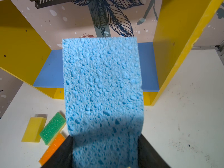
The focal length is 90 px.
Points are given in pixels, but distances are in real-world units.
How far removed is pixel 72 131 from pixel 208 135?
46.2 centimetres

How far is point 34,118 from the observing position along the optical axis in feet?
1.427

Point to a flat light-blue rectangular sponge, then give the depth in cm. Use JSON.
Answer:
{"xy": [103, 87], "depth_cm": 8.1}

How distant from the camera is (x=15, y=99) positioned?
0.548m

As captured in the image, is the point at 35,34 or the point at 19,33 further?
the point at 35,34

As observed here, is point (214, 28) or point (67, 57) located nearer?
point (67, 57)

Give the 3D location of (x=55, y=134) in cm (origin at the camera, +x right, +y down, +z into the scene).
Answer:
(-24.7, 20.3, 39.7)

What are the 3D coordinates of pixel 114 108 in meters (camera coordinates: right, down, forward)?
(0.002, 0.020, 0.081)

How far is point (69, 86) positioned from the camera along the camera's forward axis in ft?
0.265

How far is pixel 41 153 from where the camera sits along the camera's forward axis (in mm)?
386

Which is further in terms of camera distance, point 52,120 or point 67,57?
point 52,120

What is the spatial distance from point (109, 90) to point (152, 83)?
0.839 ft

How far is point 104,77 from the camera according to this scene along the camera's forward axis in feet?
0.267

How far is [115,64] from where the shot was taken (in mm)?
83

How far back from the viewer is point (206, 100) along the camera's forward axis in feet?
1.289

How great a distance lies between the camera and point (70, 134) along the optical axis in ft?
0.257

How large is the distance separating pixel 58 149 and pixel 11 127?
64.7 cm

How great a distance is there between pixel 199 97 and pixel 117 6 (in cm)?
50.0
